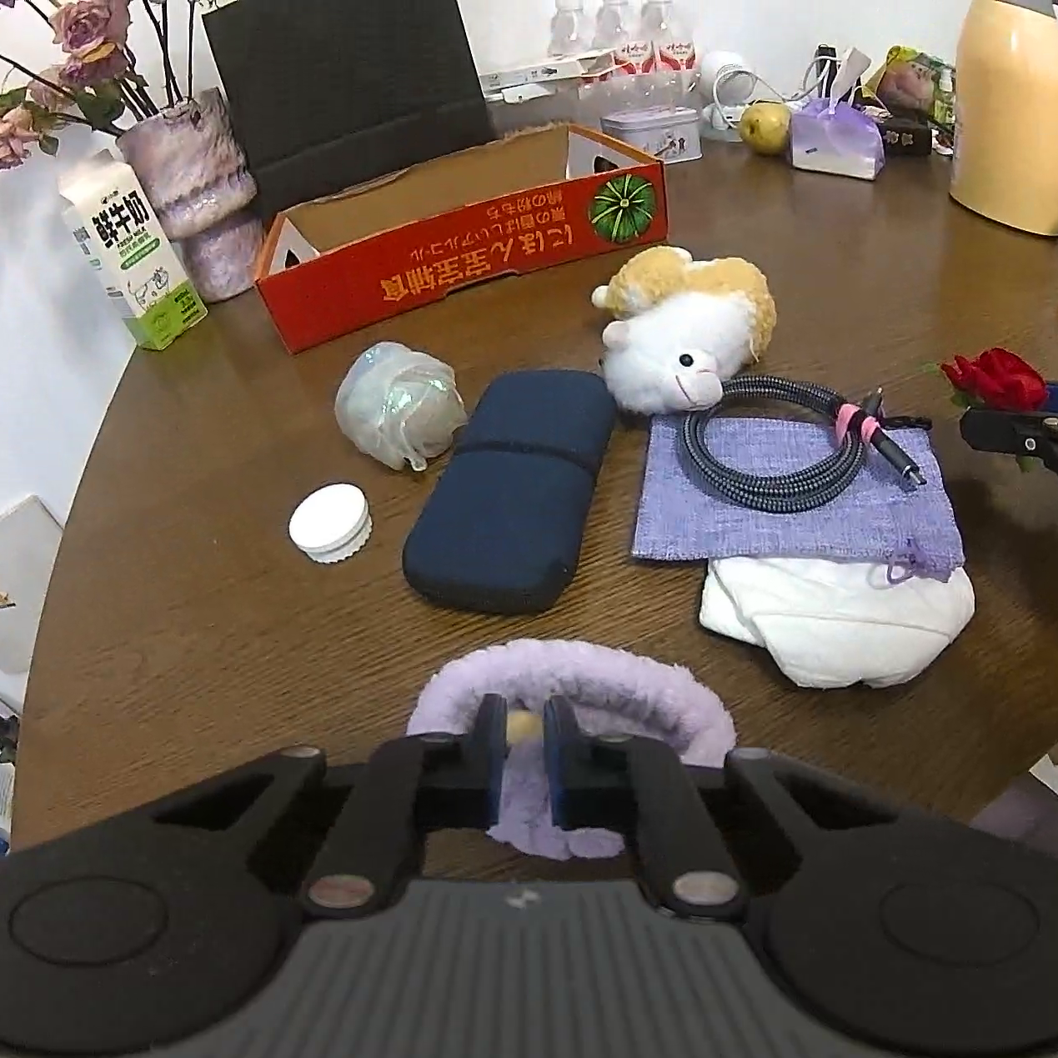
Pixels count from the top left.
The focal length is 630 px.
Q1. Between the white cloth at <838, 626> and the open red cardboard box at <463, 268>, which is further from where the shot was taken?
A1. The open red cardboard box is the more distant one.

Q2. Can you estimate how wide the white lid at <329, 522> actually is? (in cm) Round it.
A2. My estimate is 4 cm.

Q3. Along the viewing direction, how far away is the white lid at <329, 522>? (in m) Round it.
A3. Maybe 0.30 m.

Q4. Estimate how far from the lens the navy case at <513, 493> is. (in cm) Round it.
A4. About 26 cm.

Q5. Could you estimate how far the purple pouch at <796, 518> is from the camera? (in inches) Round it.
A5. About 10 in from the camera.

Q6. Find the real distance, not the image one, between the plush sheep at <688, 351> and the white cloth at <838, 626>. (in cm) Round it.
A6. Around 15 cm.

